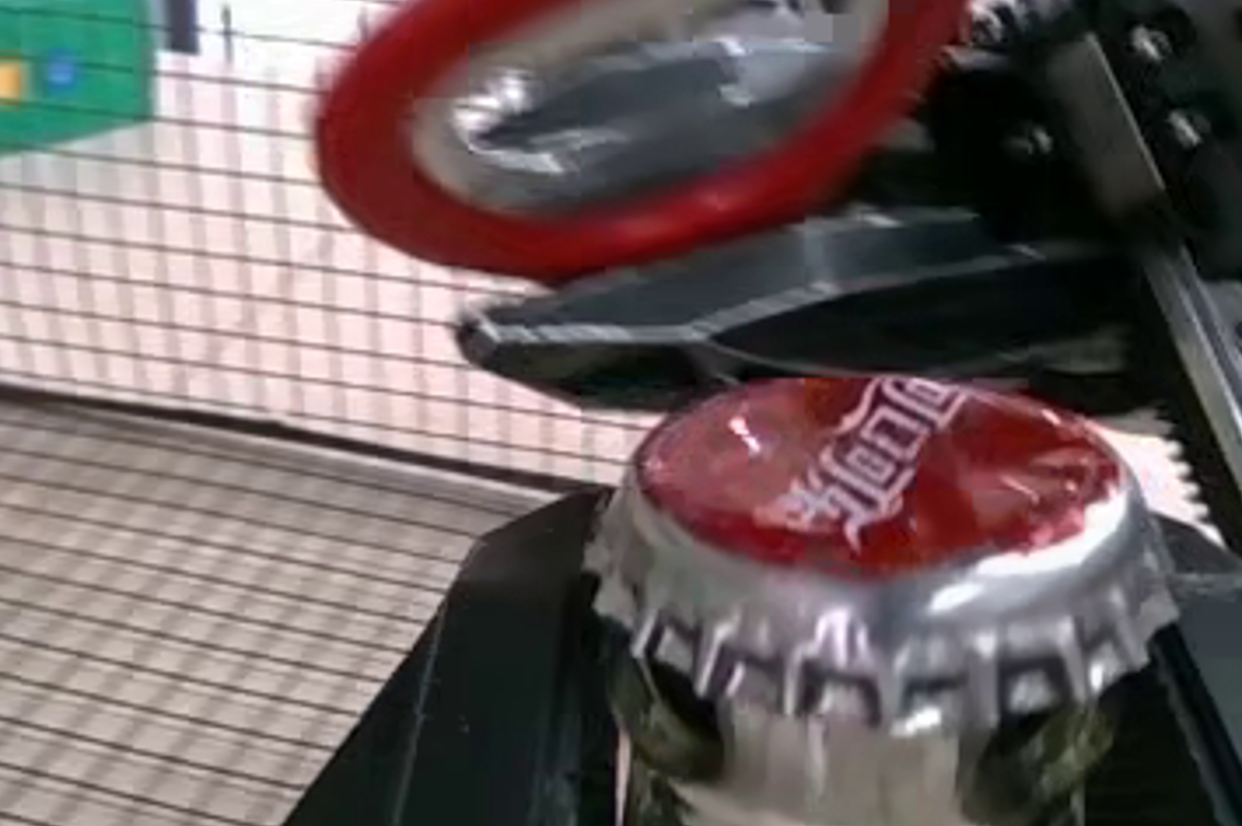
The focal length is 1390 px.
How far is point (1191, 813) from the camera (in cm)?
6.6
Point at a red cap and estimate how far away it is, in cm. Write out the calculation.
Pixel: (883, 477)
Endpoints: (634, 477), (1124, 477)
Size in pixels = 1124 − 634 = 490 px
Physical size ≈ 2.6 cm
Distance = focal length × physical size ÷ size in pixels = 1390 × 2.6 ÷ 490 = 7.4 cm
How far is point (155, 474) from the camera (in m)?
0.390
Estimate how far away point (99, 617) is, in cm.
33.2
